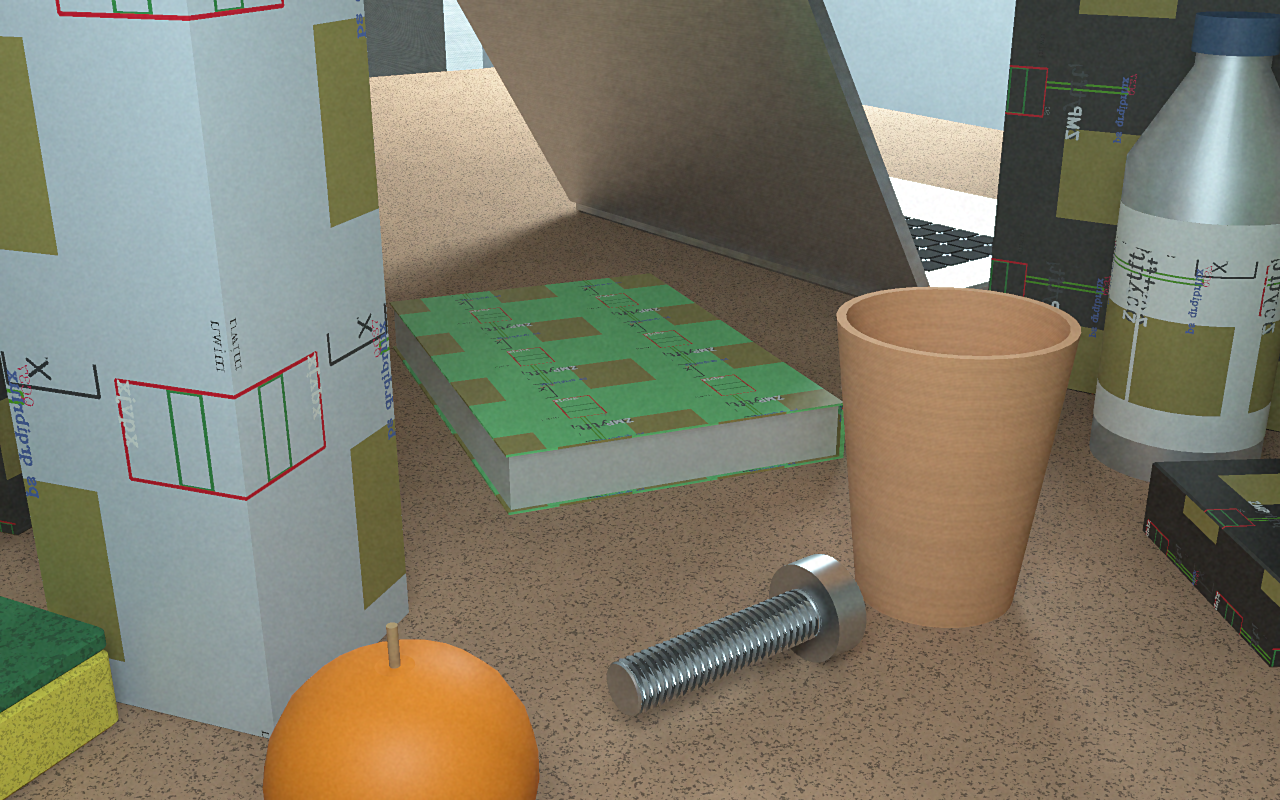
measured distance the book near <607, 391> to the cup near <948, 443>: 189mm
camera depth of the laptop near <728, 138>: 733mm
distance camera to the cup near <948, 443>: 387mm
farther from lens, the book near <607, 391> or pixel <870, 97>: pixel <870, 97>
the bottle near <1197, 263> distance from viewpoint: 484mm
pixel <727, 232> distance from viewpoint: 814mm
